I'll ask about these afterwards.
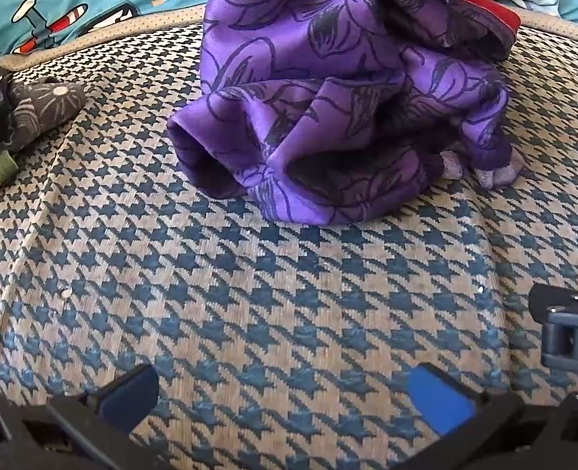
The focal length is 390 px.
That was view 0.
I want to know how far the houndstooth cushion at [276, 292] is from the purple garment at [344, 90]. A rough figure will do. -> 13 centimeters
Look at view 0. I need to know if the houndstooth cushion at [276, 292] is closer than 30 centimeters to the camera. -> Yes
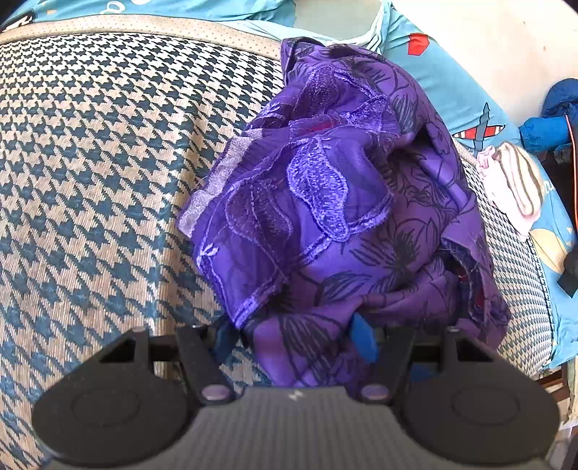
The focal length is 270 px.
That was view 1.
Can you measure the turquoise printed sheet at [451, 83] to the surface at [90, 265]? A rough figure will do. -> 73 centimeters
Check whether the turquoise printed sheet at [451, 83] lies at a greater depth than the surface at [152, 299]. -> Yes
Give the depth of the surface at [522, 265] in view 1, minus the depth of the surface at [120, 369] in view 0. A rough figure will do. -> 27 centimeters
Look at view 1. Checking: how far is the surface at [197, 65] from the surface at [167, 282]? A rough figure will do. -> 25 centimeters
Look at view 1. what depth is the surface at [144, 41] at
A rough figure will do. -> 23 centimeters
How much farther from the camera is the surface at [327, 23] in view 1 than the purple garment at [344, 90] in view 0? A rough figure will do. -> 11 centimeters
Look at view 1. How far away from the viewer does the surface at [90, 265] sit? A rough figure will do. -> 13 centimeters
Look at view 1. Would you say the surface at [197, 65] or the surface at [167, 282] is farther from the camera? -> The surface at [197, 65]
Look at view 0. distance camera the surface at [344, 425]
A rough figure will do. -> 17 centimeters
